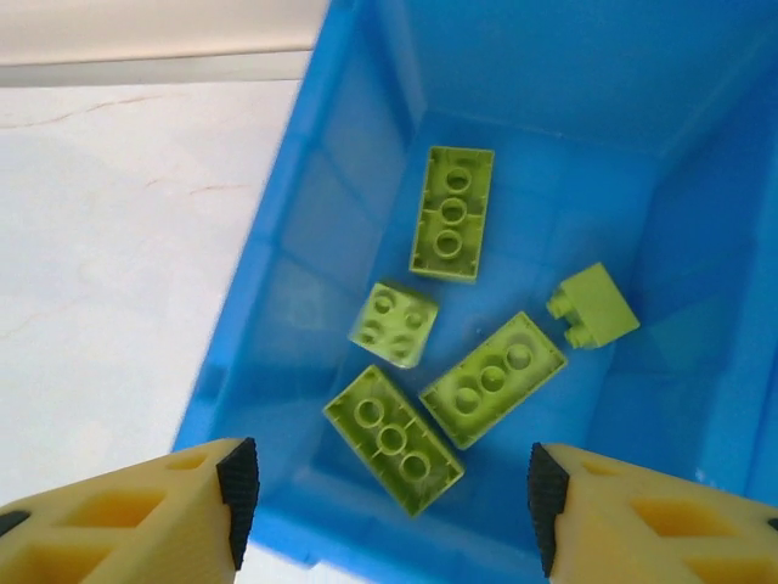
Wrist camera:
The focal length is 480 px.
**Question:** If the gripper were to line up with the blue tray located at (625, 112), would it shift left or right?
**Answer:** The side of the gripper that the blue tray is on is the right.

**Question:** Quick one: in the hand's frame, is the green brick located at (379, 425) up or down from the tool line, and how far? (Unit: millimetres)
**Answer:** The up/down move of the end effector in its own frame that lines it up with the green brick located at (379, 425) is 83 millimeters down.

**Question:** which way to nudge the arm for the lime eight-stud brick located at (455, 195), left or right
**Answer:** To line up with the lime eight-stud brick located at (455, 195), the gripper must shift right.

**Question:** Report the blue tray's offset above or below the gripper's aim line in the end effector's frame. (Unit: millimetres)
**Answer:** The tool-frame vertical offset from the gripper line to the blue tray comes out to 50 millimeters up.

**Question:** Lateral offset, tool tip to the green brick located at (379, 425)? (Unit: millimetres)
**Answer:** Measured sideways from the fingers, the position of the green brick located at (379, 425) is 6 millimeters to the left.

